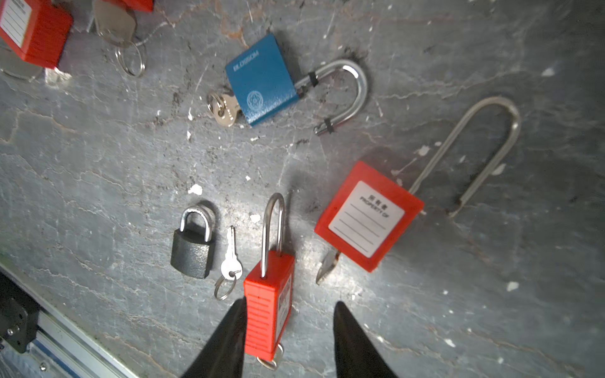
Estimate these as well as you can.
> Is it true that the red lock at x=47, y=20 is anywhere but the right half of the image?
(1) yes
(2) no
1
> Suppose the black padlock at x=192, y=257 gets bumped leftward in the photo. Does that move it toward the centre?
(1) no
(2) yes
1
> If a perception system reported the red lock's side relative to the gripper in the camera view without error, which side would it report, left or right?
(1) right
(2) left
2
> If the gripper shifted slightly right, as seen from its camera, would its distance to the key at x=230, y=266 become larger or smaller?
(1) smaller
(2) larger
2
